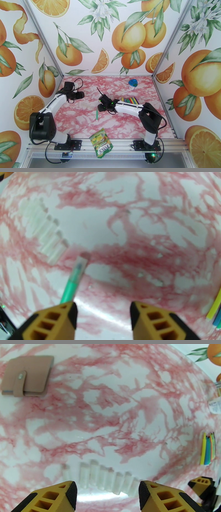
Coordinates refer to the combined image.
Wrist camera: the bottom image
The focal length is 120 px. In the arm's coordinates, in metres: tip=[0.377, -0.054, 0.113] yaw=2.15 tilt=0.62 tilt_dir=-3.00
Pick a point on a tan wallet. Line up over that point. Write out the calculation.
Tan wallet: at (27, 375)
Going straight down, the gripper lands at: (90, 462)
Offset right in the picture ≈ -0.121 m
Offset up in the picture ≈ 0.142 m
Picture right, in the arm's axes = (cos(yaw), sin(yaw)) = (cos(2.15), sin(2.15)) = (-0.547, 0.837)
Picture up, in the arm's axes = (-sin(yaw), cos(yaw)) = (-0.837, -0.547)
Move = offset right × picture right + offset up × picture up = -0.121 × (-0.547, 0.837) + 0.142 × (-0.837, -0.547) = (-0.053, -0.179) m
Goal = tip + move = (0.377, -0.054) + (-0.053, -0.179) = (0.324, -0.233) m
Length of the move = √((-0.053)² + (-0.179)²) = 0.187 m
Lined up to begin with (within 0.02 m)? 0.187 ≥ 0.02, so no
